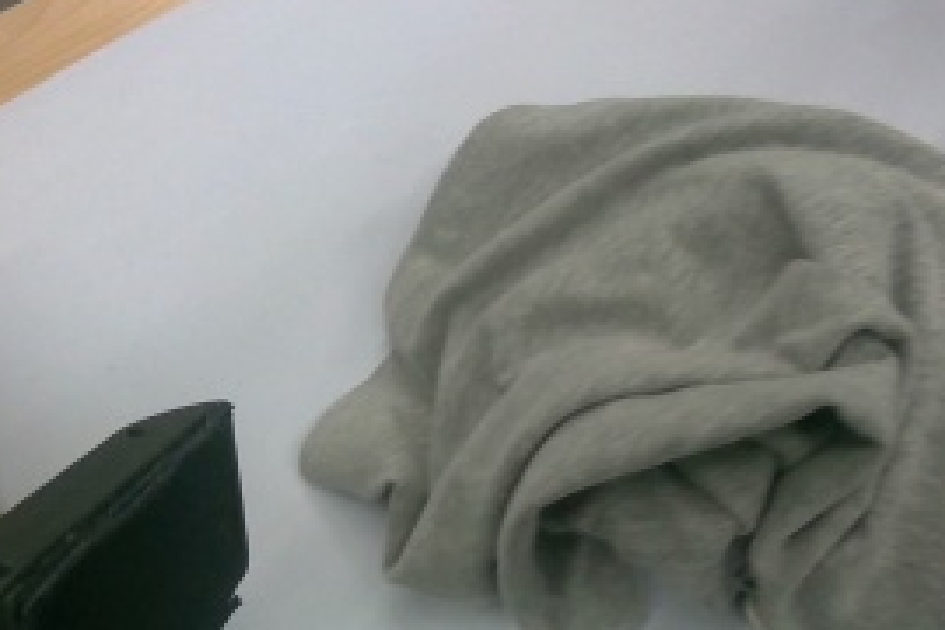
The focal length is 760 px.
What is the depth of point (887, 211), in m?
0.156
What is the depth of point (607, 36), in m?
0.366
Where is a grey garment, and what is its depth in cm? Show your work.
Pixel: (722, 299)
Edges: (672, 581), (896, 134)
Size in pixels = √((896 − 672)² + (581 − 134)²) = 500 px
Physical size ≈ 11.7 cm
Depth = focal length × physical size / size in pixels = 760 × 11.7 / 500 = 17.8 cm
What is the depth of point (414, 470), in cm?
23.0
